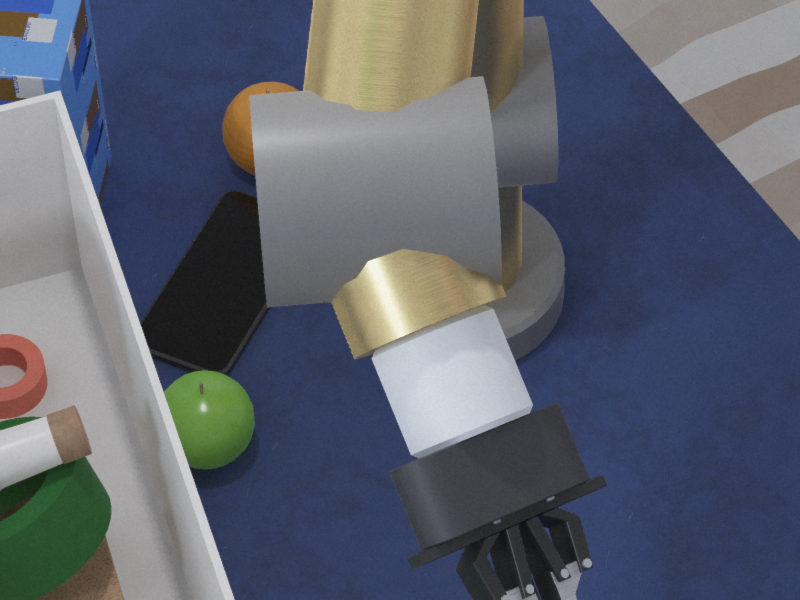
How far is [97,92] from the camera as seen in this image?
2124 millimetres

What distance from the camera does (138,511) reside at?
6.589 ft

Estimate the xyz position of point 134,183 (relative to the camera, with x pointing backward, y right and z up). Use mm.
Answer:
(-2178, -179, 79)

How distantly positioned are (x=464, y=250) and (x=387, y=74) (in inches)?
3.54

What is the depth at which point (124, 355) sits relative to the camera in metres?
1.987

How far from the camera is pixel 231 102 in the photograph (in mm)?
2159

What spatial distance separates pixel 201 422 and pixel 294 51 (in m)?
0.363

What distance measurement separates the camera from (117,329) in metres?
1.987

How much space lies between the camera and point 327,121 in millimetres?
1504

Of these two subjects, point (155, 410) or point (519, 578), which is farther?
point (155, 410)

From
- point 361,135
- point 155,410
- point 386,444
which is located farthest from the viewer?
point 386,444

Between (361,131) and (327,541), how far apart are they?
1.789ft

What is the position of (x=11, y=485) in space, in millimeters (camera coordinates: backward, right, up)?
(-1932, -232, -111)

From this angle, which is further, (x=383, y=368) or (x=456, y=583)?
(x=456, y=583)

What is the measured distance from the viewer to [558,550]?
5.086 feet

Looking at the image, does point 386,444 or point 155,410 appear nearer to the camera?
point 155,410

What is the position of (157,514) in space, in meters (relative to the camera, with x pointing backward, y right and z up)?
(-2.006, -0.151, -0.133)

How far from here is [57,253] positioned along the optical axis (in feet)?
6.928

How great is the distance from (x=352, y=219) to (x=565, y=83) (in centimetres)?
75.2

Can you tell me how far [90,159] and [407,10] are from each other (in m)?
0.644

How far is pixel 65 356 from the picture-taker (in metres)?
2.085

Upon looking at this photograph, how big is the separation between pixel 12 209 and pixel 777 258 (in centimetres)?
50.0

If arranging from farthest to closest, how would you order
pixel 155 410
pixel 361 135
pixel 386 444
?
pixel 386 444 → pixel 155 410 → pixel 361 135
